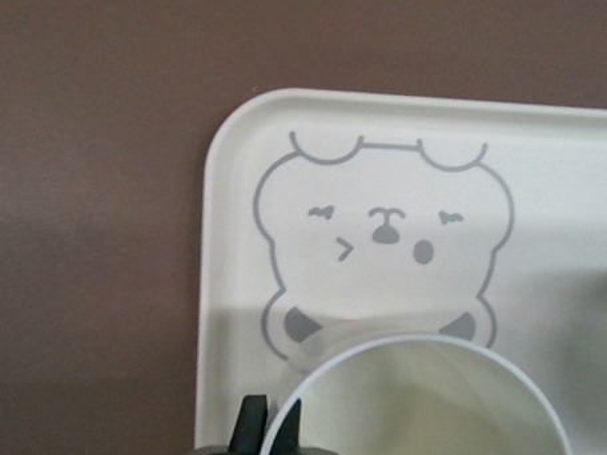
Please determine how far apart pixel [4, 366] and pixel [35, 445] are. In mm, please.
A straight line from pixel [4, 366] to pixel [35, 445] would be 33 mm long.

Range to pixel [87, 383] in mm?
The image puts pixel [87, 383] at a depth of 197 mm.

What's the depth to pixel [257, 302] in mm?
Pixel [257, 302] appears at a camera distance of 199 mm.

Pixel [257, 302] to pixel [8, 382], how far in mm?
Going straight from pixel [257, 302] to pixel [8, 382] covers 101 mm.

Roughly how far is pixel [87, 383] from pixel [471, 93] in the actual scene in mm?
Between pixel [87, 383] and pixel [471, 93], the distance is 191 mm.

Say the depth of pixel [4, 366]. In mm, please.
Pixel [4, 366] appears at a camera distance of 196 mm.

